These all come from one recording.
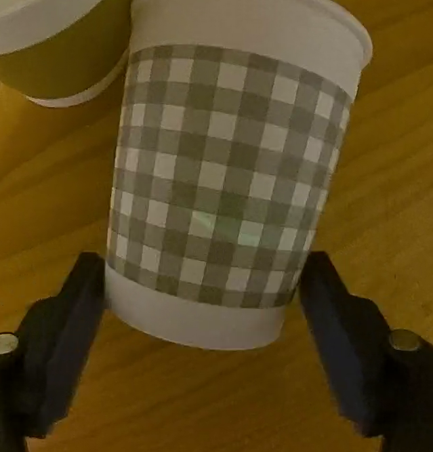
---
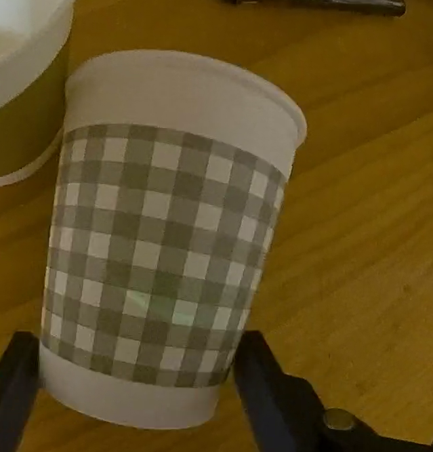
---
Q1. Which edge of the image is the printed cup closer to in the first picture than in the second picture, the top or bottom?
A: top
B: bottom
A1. A

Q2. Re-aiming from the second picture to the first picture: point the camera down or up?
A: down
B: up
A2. A

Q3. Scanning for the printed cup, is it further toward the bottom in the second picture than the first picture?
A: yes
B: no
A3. A

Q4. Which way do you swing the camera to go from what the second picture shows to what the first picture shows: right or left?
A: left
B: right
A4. A

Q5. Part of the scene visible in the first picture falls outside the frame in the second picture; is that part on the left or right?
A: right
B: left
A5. B

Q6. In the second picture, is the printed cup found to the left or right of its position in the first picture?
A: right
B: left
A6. B

